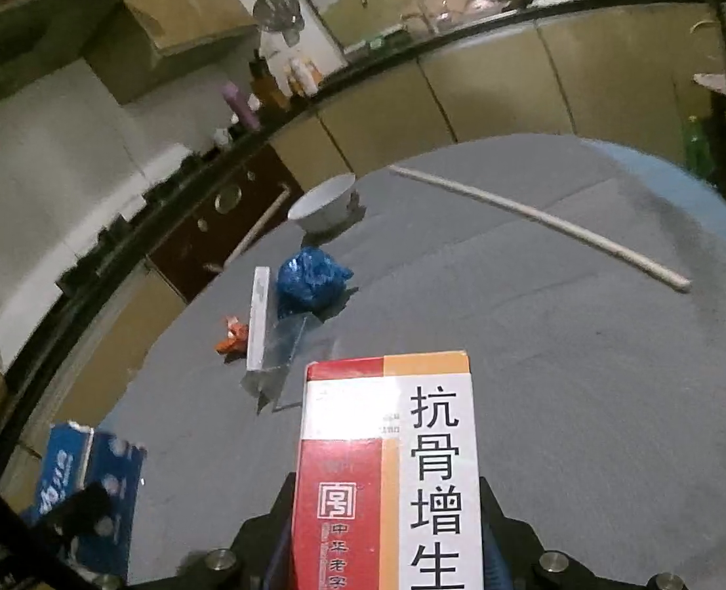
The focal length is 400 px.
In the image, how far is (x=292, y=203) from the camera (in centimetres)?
117.4

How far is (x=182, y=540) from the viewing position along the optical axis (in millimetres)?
288

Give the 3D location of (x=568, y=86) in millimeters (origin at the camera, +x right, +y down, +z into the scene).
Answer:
(666, -745, 1113)

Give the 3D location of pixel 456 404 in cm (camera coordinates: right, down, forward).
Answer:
(2.5, 2.9, 10.3)

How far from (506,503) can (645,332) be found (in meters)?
0.148

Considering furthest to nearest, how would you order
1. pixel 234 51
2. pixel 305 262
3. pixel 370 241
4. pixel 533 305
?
pixel 234 51 > pixel 370 241 > pixel 305 262 > pixel 533 305

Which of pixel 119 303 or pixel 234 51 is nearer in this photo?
pixel 119 303

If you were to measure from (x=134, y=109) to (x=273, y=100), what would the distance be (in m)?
0.680

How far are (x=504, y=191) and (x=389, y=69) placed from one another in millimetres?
1062

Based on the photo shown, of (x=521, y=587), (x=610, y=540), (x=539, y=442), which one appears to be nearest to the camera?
(x=521, y=587)

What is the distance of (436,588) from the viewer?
0.073m

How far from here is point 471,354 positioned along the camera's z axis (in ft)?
0.954

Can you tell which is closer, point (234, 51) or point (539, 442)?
point (539, 442)

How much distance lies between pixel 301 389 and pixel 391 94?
127.7cm

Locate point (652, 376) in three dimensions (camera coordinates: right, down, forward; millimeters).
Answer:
(176, 41, 196)

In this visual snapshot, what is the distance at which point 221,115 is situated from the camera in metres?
1.800

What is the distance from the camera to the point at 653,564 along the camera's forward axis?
12.0cm

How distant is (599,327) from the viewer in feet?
0.809

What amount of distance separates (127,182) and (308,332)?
130.9 centimetres

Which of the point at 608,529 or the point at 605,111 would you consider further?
the point at 605,111

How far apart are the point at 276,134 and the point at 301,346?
3.338 feet

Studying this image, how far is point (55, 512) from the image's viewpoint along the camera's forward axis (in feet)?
0.436

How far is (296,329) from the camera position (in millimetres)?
379
